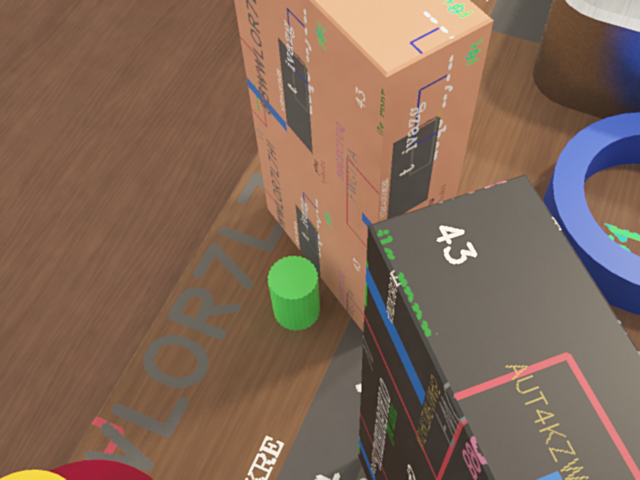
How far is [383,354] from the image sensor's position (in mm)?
191

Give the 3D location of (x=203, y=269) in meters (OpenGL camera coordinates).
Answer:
(-0.057, -0.014, -0.365)

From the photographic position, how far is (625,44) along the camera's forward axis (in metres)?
0.364

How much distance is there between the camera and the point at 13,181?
1.299 meters

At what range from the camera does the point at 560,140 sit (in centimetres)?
40.0

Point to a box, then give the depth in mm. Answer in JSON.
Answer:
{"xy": [359, 117], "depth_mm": 226}

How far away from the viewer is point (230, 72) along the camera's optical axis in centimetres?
142.1

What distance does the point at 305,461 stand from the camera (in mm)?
314

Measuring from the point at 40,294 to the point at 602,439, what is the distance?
1155 mm

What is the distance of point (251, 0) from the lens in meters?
0.254

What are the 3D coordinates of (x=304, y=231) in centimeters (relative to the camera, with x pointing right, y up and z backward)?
(-0.7, 0.4, -34.4)

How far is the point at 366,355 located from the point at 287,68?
10.4cm

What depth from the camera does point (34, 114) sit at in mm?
1380

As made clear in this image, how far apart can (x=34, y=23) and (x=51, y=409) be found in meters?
0.829

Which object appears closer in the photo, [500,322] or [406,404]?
[500,322]

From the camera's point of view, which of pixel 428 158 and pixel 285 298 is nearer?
pixel 428 158

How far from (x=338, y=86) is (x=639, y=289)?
182mm

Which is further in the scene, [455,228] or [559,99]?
[559,99]
